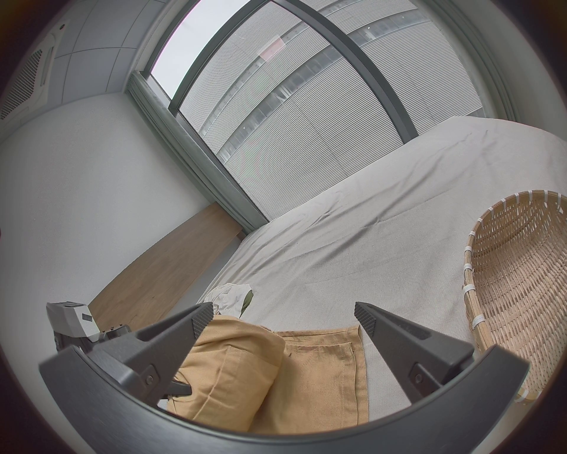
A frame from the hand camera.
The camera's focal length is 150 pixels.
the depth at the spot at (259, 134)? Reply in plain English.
That's 1132 millimetres.

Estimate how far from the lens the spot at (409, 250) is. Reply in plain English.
255 millimetres.

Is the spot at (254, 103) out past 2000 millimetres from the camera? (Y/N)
N.

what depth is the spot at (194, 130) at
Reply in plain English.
Roughly 1259 millimetres.

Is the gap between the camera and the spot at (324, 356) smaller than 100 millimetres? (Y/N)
N.

